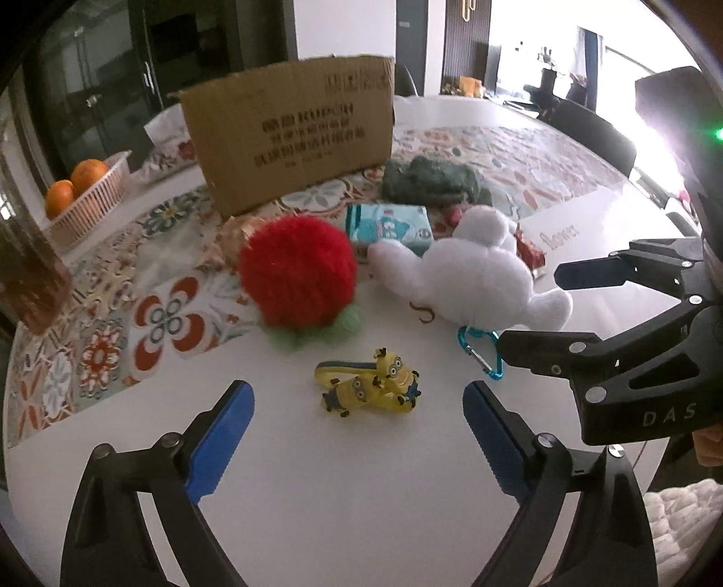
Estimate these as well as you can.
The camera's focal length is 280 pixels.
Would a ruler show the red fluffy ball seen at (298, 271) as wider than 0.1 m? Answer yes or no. no
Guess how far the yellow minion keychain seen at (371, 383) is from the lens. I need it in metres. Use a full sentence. Measured from the camera, the yellow minion keychain seen at (371, 383) is 0.131 m away.
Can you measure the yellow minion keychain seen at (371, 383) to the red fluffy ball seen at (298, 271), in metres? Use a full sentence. The yellow minion keychain seen at (371, 383) and the red fluffy ball seen at (298, 271) sit about 0.069 m from each other.
